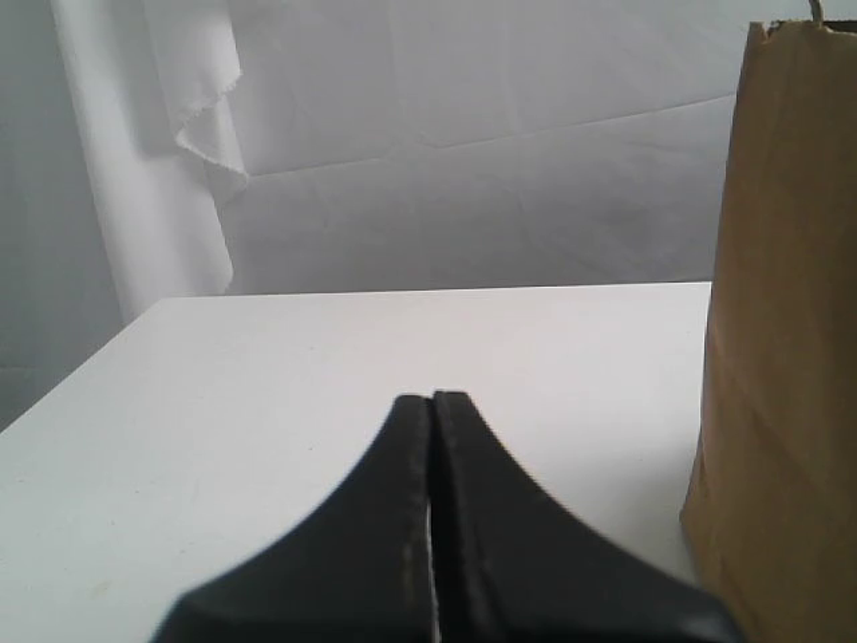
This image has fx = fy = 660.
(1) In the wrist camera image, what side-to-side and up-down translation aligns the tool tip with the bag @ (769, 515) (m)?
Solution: right 0.13; down 0.10
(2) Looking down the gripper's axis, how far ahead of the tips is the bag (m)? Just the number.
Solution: 0.11
